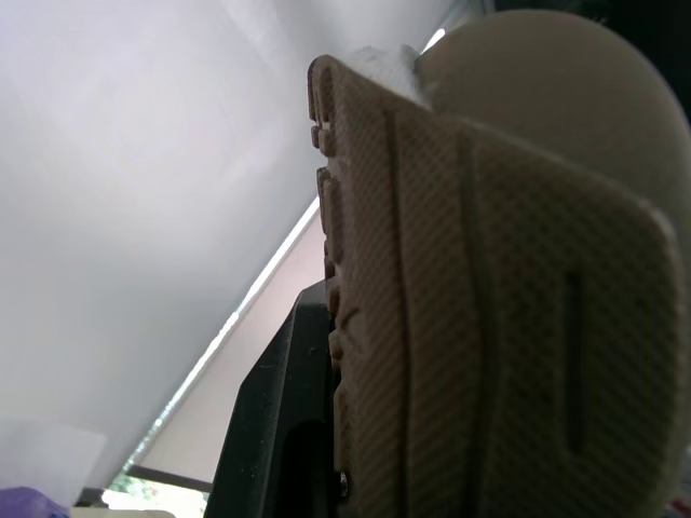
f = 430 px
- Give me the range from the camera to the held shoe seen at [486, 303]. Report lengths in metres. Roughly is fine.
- Around 0.06 metres
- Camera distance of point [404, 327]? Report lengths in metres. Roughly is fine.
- Around 0.06 metres
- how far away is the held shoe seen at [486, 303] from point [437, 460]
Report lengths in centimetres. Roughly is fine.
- Around 2 centimetres
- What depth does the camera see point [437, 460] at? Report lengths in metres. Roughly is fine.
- Around 0.06 metres
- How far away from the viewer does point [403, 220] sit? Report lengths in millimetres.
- Around 61 millimetres
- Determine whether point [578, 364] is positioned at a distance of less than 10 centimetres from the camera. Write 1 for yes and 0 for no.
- 1
